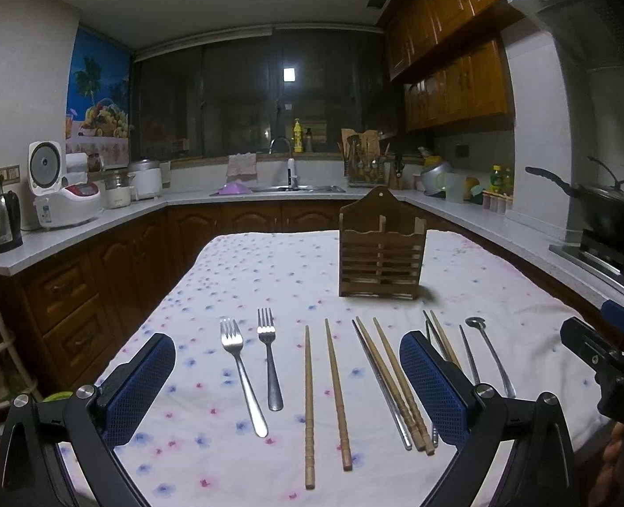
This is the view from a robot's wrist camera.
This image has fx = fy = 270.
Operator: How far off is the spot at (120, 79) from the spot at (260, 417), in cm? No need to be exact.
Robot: ~263 cm.
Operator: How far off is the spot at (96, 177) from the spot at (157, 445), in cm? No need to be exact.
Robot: ~187 cm.
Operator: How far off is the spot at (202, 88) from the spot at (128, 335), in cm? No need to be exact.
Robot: ~199 cm.
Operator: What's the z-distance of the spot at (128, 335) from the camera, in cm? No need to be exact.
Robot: ~105 cm.
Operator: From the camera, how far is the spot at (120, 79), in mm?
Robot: ~1541 mm.
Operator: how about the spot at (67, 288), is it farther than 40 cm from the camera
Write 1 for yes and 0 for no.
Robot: 1
